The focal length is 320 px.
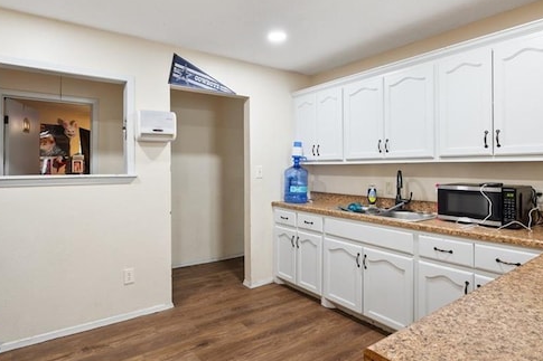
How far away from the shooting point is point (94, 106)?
3128mm

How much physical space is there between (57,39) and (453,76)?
2909 mm

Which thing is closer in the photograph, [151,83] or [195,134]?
[151,83]

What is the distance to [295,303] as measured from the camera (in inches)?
119

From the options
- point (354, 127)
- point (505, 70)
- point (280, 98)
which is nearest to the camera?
point (505, 70)

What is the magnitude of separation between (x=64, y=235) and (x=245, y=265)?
70.3 inches

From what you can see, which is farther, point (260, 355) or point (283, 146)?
point (283, 146)

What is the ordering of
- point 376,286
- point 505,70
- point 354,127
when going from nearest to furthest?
point 505,70 < point 376,286 < point 354,127

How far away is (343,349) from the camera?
2284 mm

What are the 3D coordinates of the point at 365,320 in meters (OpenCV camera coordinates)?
(0.76, 1.14, 2.69)

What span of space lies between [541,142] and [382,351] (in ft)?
6.40

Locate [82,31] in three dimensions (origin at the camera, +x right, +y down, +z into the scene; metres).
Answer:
(-1.47, -1.15, 2.35)

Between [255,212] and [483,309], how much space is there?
2.62m

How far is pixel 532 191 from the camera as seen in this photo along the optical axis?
2.16 meters

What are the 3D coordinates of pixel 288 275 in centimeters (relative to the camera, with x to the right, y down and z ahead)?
(16, 98, 334)

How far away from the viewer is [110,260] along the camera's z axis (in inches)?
99.8

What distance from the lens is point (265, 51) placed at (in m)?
2.98

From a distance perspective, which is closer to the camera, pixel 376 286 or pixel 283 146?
pixel 376 286

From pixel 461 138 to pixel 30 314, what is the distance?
3317mm

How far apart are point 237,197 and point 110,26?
271 centimetres

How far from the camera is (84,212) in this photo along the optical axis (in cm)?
241

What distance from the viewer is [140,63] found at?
262 centimetres

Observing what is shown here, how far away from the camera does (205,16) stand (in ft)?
7.34
